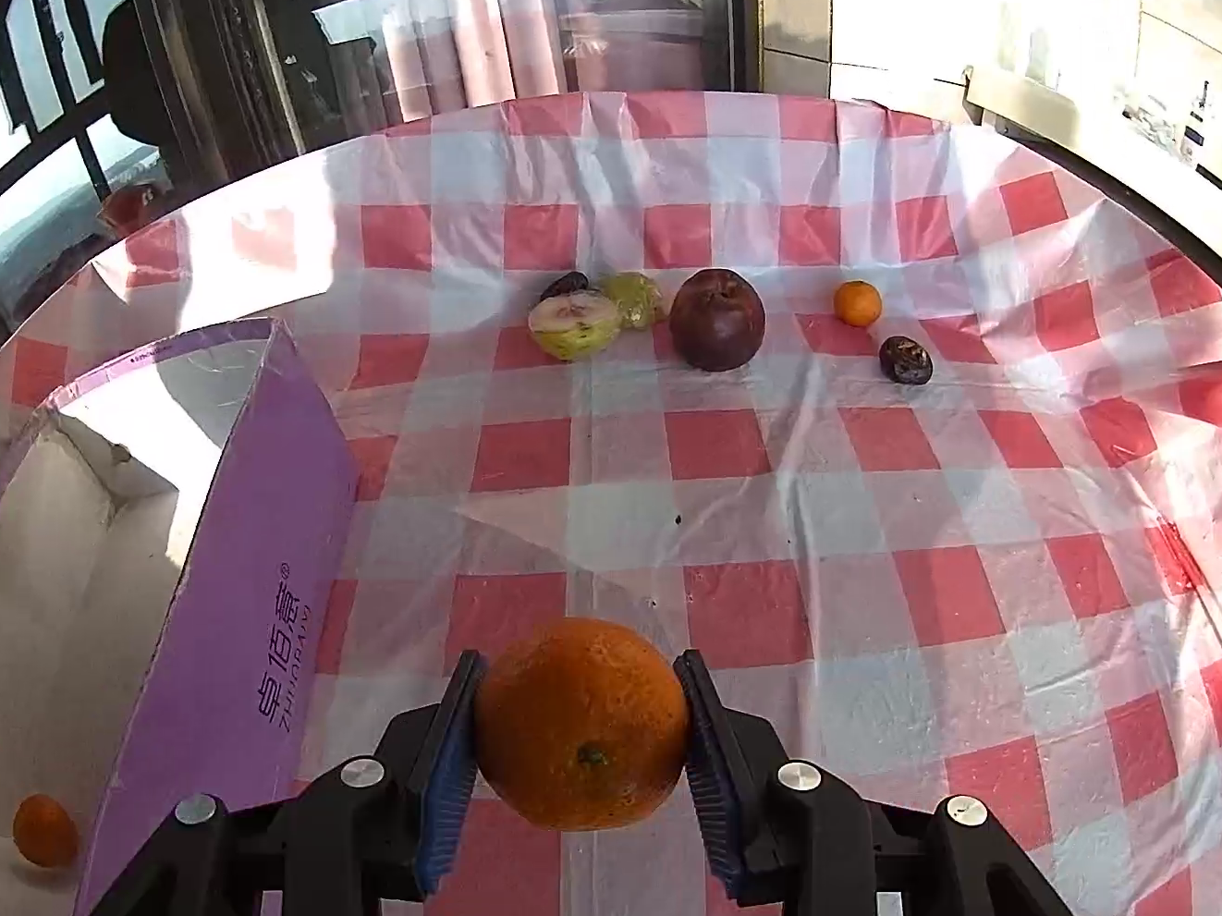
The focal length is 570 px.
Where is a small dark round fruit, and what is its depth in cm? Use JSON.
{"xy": [714, 312], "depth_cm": 32.5}
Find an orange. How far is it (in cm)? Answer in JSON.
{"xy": [580, 708], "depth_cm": 9.2}
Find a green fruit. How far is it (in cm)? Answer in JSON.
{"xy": [631, 291], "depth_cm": 38.9}
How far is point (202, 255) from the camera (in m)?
0.351
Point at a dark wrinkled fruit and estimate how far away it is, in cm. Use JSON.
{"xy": [569, 283], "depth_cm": 39.5}
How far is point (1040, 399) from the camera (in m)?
0.326
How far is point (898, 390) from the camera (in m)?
0.339
